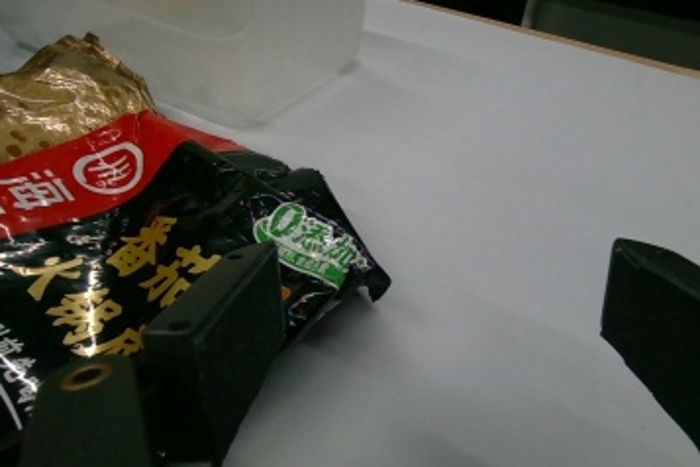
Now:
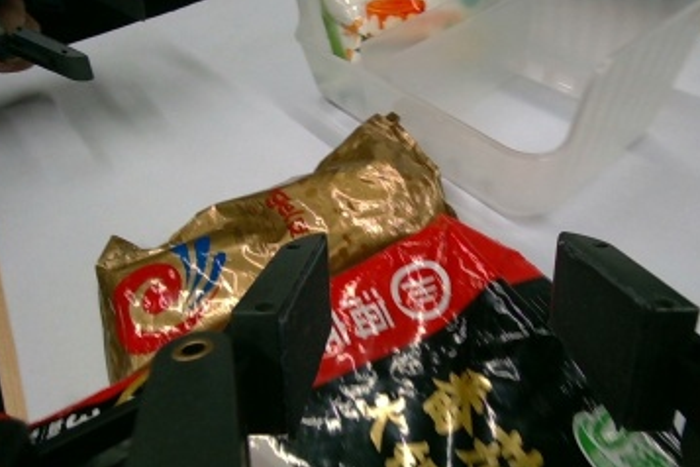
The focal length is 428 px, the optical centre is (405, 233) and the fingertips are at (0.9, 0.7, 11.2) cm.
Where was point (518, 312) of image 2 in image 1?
[210, 163]
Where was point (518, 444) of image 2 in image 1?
[197, 252]
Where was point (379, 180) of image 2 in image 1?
[62, 82]
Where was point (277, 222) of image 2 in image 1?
out of view
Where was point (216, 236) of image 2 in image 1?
out of view
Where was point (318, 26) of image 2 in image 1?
out of view
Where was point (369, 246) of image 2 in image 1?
[51, 143]
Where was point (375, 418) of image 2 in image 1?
[36, 276]
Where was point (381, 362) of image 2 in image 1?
[53, 230]
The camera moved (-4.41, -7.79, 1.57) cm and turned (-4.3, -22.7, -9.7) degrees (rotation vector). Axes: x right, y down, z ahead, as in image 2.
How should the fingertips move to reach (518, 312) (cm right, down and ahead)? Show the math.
In image 1: (210, 163)
Lens distortion: small
With the camera's turn undone = (210, 163) rotated by (4.3, 22.7, 9.7) degrees = (405, 121)
Shift in y = 121 - 312 = -191 px
Pixels from centre = 121 - 233 = -112 px
Depth = (focal length * move down - pixels from centre * move ahead) / shift = (428 * (-7.79) - (-112) * 1.57) / (-191) = (-3334.12 - (-175.84)) / (-191) = -3158.28 / (-191) = 16.5 cm
Right of the camera = (x - centre x) * depth / focal length = (518 - 405) * 16.5 / 428 = 4.4 cm
Down from the camera = (y - centre y) * depth / focal length = (312 - 233) * 16.5 / 428 = 3.0 cm
From the fingertips = (right, down, depth) - fingertips = (4.4, 3.0, 16.5) - (0.9, 0.7, 11.2) = (3.5, 2.3, 5.3) cm
Would the fingertips close on that exact spot? no
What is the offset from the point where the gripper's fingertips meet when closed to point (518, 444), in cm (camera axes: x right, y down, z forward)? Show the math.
In image 1: (197, 252)
Lens distortion: small
With the camera's turn undone = (197, 252) rotated by (4.3, 22.7, 9.7) degrees = (382, 201)
Shift in y = 201 - 444 = -243 px
Pixels from centre = 201 - 233 = -32 px
Depth = (focal length * move down - pixels from centre * move ahead) / shift = (428 * (-7.79) - (-32) * 1.57) / (-243) = (-3334.12 - (-50.24)) / (-243) = -3283.88 / (-243) = 13.5 cm
Right of the camera = (x - centre x) * depth / focal length = (518 - 405) * 13.5 / 428 = 3.6 cm
Down from the camera = (y - centre y) * depth / focal length = (444 - 233) * 13.5 / 428 = 6.7 cm
From the fingertips = (right, down, depth) - fingertips = (3.6, 6.7, 13.5) - (0.9, 0.7, 11.2) = (2.7, 6.0, 2.3) cm
Would the fingertips close on that exact spot? no
